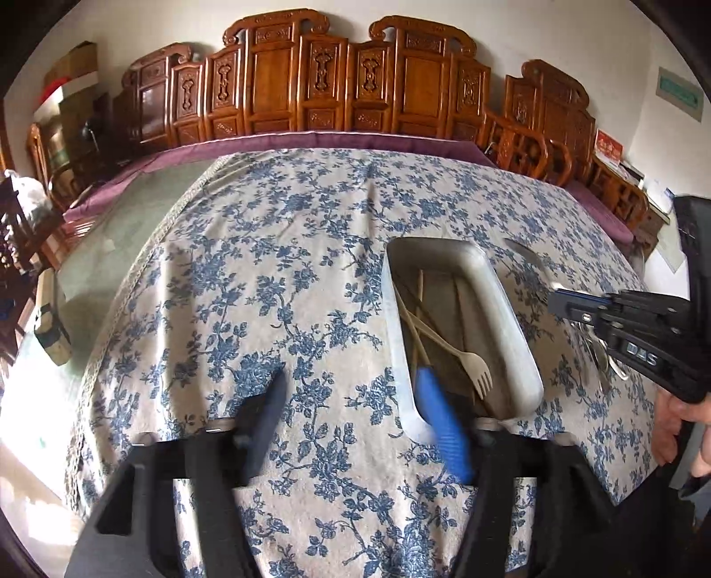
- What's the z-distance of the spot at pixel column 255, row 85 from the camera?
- 92.9 cm
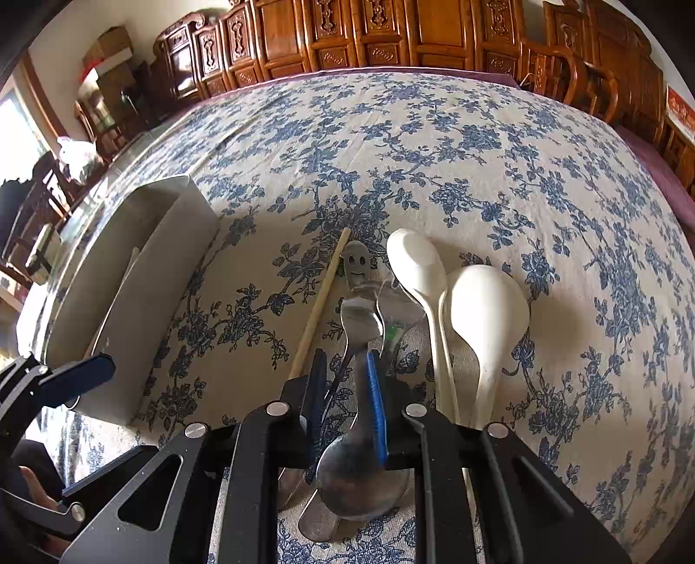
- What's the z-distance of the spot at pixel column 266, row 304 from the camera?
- 16.7 cm
